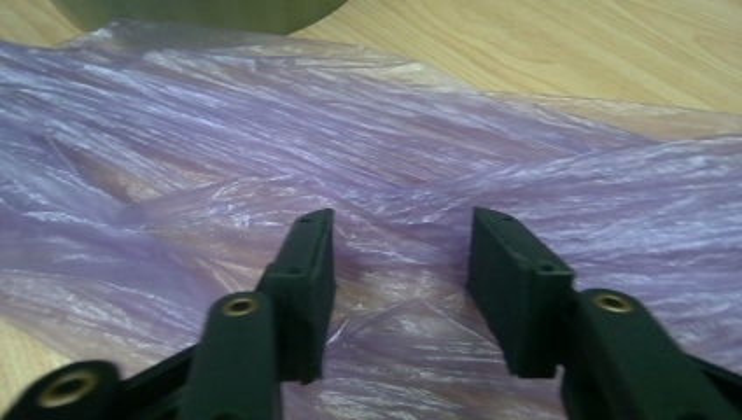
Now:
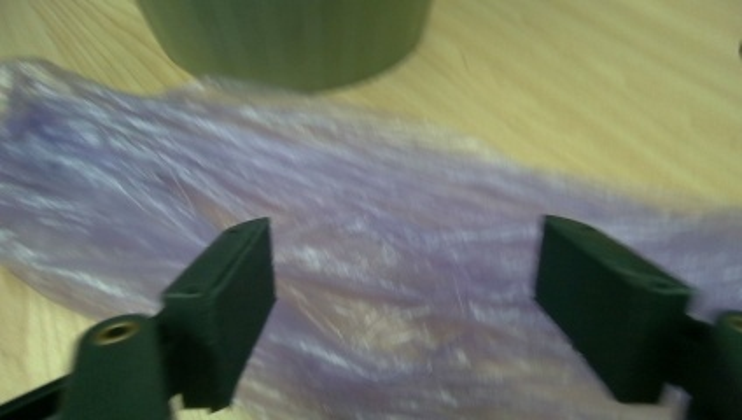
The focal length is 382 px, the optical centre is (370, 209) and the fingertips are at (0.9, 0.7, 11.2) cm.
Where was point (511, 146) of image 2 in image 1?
[473, 75]
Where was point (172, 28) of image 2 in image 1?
out of view
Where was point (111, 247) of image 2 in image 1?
out of view
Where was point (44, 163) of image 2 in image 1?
out of view
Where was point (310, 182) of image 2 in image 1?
[235, 134]
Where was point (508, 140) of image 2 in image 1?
[469, 70]
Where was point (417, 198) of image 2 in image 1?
[362, 141]
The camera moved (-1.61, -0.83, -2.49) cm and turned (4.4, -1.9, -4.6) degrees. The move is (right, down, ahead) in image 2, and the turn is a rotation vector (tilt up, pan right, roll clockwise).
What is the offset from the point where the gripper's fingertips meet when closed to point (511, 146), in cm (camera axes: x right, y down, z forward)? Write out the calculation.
Match in image 1: (473, 75)
Lens distortion: small
Without the rotation = (473, 75) rotated by (-4.4, 1.9, 4.6) degrees = (493, 115)
Parallax in y = 115 - 146 = -31 px
Pixels from centre = 115 - 209 = -94 px
Depth = (focal length × move down - pixels from centre × move ahead) / parallax = (382 × (-0.83) - (-94) × (-2.49)) / (-31) = (-317.06 - 234.06) / (-31) = -551.12 / (-31) = 17.8 cm
Right of the camera = (x - centre x) × depth / focal length = (511 - 370) × 17.8 / 382 = 6.6 cm
Down from the camera = (y - centre y) × depth / focal length = (146 - 209) × 17.8 / 382 = -2.9 cm
Offset = (right, down, depth) - fingertips = (6.6, -2.9, 17.8) - (0.9, 0.7, 11.2) = (5.7, -3.6, 6.6) cm
Between the fingers? no
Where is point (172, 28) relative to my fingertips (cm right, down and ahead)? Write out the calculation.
Match in image 1: out of view, so can't triangulate
Depth by eye ≈ 17.6 cm
Right of the camera = (x - centre x) × depth / focal length = (172 - 370) × 17.6 / 382 = -9.1 cm
Down from the camera = (y - centre y) × depth / focal length = (28 - 209) × 17.6 / 382 = -8.3 cm
Offset = (right, down, depth) - fingertips = (-9.1, -8.3, 17.6) - (0.9, 0.7, 11.2) = (-10.0, -9.0, 6.4) cm
Between the fingers? no
